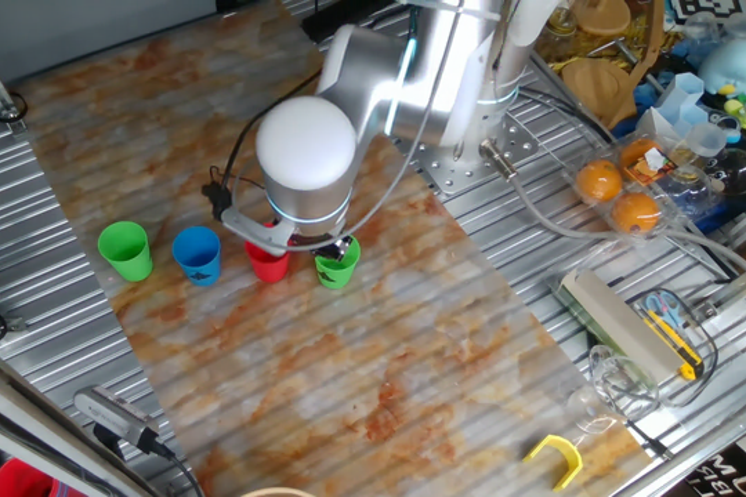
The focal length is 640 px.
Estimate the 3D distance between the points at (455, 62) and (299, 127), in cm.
18.1
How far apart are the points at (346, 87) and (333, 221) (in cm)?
17.2
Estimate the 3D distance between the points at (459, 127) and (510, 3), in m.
0.35
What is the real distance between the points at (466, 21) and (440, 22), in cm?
2.5
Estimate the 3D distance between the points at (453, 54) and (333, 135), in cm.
16.1
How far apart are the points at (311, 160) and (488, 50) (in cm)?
22.3
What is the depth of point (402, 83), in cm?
64.1
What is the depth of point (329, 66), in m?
0.63
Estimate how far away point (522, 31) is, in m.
0.94
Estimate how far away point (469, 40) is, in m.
0.62
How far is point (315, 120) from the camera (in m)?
0.57
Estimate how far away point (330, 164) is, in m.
0.57
